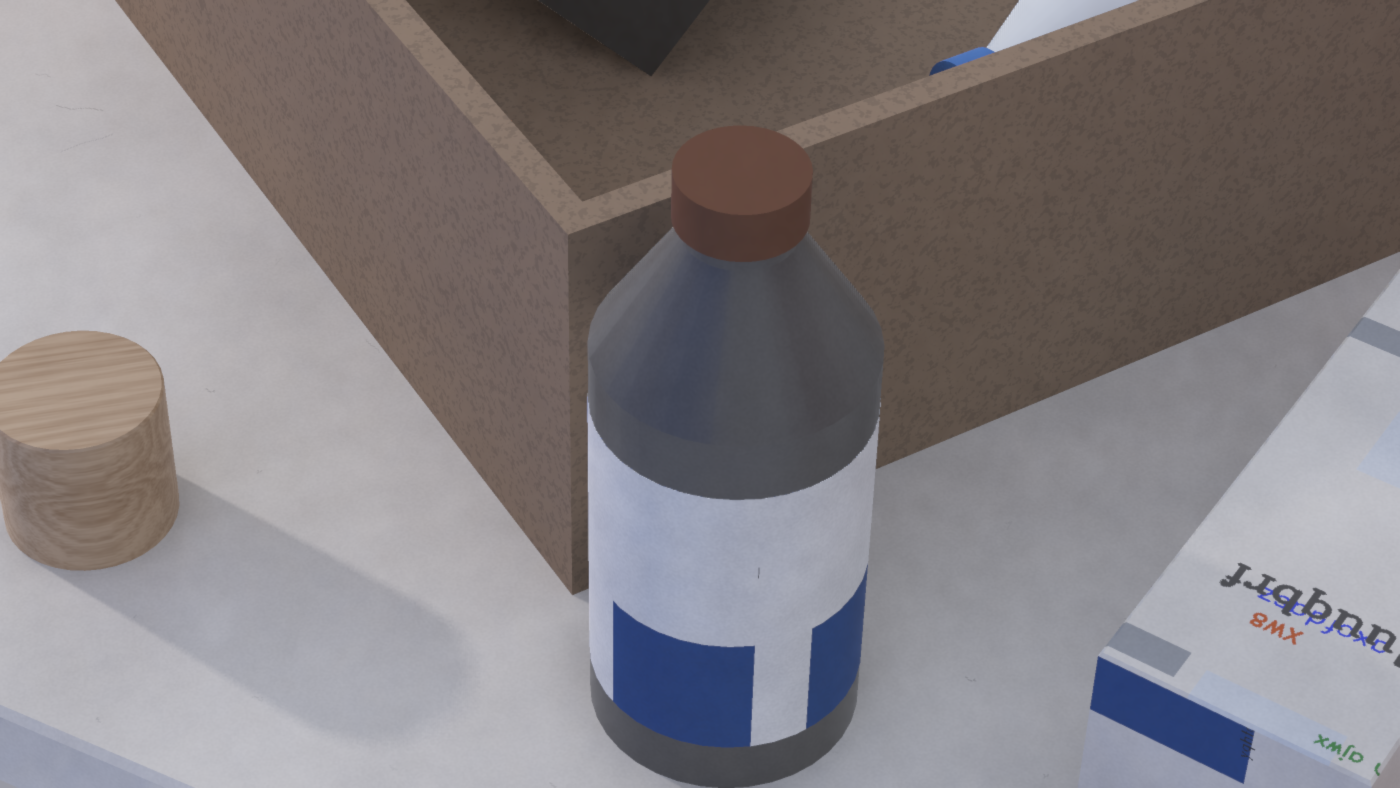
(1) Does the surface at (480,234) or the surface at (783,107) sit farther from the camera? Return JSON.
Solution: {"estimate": "surface at (783,107)"}
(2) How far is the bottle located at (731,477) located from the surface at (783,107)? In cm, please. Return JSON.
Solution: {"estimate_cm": 27.9}
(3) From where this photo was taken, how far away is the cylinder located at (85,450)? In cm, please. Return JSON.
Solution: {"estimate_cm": 79.3}
